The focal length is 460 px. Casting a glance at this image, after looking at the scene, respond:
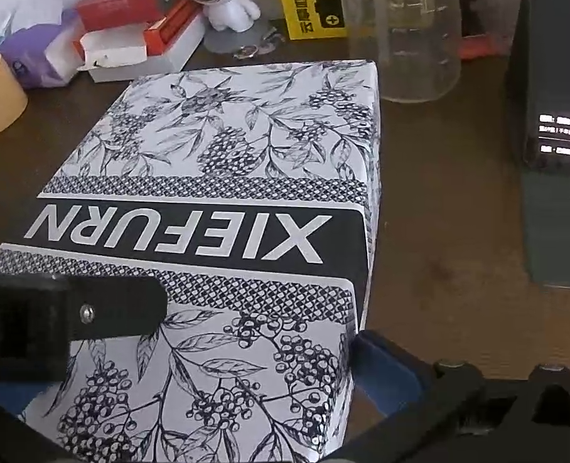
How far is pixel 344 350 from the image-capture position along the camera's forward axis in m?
0.11

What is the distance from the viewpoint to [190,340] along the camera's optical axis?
0.12m

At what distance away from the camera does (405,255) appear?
0.20 metres

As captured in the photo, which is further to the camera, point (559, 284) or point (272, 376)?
point (559, 284)

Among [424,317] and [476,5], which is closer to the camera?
[424,317]

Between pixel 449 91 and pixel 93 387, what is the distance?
0.23 meters

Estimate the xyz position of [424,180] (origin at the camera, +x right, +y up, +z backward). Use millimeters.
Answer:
(67, 24, -219)

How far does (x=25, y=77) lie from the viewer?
0.37 metres

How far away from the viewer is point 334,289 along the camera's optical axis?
0.397 ft

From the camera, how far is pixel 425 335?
180 millimetres

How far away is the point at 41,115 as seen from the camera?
1.089 ft

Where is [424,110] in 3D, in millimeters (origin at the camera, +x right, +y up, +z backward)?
(77, 64, -241)

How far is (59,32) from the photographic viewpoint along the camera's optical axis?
0.38 m

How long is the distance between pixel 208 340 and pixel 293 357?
0.073ft

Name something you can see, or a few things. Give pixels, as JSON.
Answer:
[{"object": "box", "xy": [225, 185]}]

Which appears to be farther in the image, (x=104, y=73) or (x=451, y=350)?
(x=104, y=73)

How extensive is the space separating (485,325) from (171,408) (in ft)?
0.43

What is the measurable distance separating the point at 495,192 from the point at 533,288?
0.164 ft
